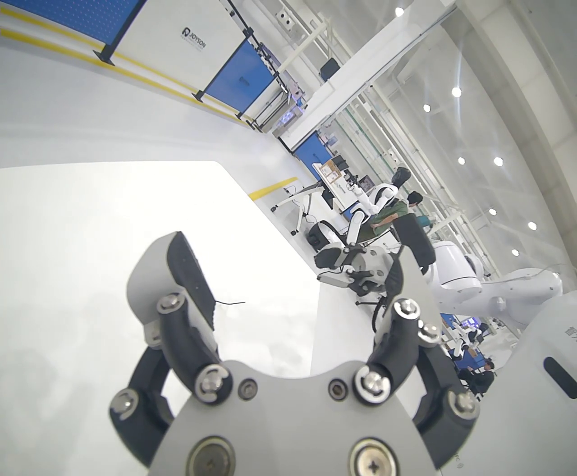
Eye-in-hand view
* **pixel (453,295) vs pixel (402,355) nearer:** Pixel (402,355).
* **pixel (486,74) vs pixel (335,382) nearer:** Pixel (335,382).
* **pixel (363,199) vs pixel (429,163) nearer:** Pixel (363,199).
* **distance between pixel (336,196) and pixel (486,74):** 3.8 m.
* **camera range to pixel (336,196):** 2.3 m.
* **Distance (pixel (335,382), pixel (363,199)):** 2.6 m.
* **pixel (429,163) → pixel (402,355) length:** 6.5 m.
